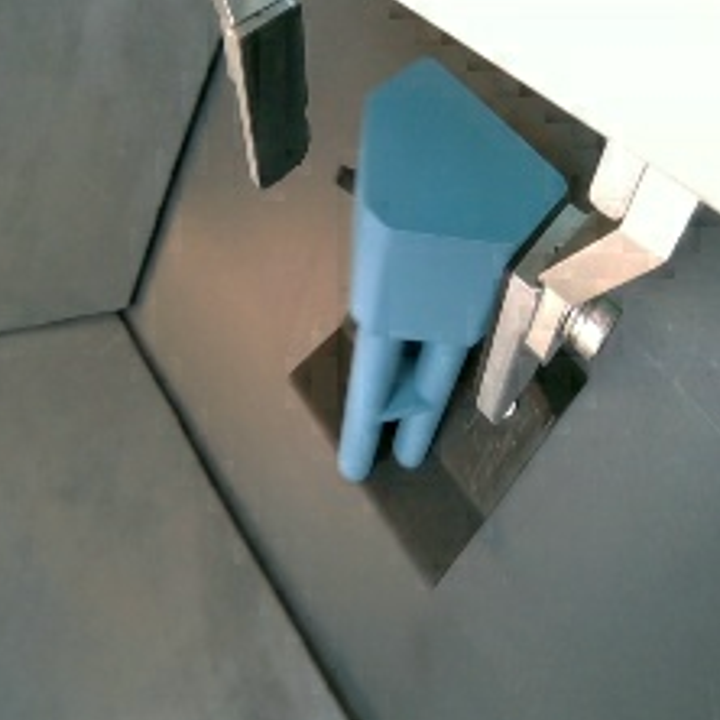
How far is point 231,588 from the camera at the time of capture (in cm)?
36.0

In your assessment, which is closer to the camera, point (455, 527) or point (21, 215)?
point (455, 527)

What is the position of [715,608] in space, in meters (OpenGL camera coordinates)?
(0.159, -0.083, -0.226)

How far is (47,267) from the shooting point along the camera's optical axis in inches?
16.04

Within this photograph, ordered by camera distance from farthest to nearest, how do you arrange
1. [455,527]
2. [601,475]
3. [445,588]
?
[445,588]
[455,527]
[601,475]

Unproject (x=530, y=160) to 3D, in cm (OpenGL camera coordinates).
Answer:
(5.5, 4.9, -16.4)

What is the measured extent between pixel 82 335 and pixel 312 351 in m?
0.247

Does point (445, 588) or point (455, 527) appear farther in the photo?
point (445, 588)

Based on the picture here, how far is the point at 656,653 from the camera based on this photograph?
0.789ft

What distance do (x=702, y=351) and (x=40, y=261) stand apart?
452 millimetres

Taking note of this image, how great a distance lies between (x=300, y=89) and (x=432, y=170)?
4.4cm

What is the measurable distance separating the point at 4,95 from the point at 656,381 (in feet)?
1.416

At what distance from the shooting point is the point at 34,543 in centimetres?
37.1

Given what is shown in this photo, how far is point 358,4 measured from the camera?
295mm

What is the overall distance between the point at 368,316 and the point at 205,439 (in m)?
0.264

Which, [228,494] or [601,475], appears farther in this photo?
[228,494]

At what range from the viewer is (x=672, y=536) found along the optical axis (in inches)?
9.16

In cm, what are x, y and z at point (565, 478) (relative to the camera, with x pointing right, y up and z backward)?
(10.4, -4.5, -25.6)

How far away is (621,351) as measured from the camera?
0.780 ft

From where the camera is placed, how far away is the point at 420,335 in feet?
0.581

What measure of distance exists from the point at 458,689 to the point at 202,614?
7.02 inches

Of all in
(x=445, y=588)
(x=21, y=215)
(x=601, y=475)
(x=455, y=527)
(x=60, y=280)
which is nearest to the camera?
(x=601, y=475)

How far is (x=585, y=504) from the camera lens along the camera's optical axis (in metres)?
0.252
